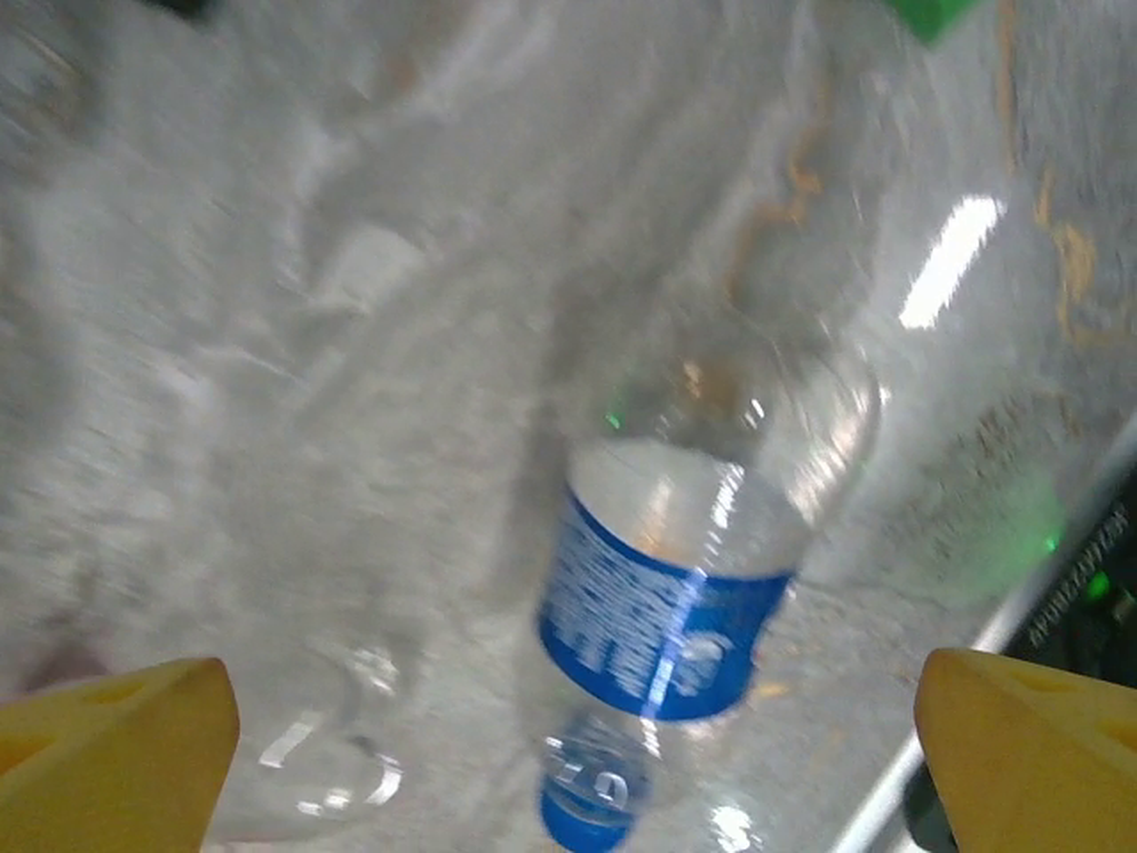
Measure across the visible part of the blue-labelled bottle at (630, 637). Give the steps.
Real span ≈ 15.2 cm
Edges: (543, 821), (773, 336)
Span in the image = √((773 - 543)² + (821 - 336)²) = 537 px
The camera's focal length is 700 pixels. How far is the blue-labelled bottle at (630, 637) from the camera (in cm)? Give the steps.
Depth = focal length × real span / span in the image = 700 × 15.2 / 537 = 19.8 cm
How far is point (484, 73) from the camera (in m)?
0.17
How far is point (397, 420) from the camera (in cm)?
20.3
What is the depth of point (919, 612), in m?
0.20
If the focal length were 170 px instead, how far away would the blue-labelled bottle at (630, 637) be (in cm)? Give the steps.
Depth = focal length × real span / span in the image = 170 × 15.2 / 537 = 4.8 cm
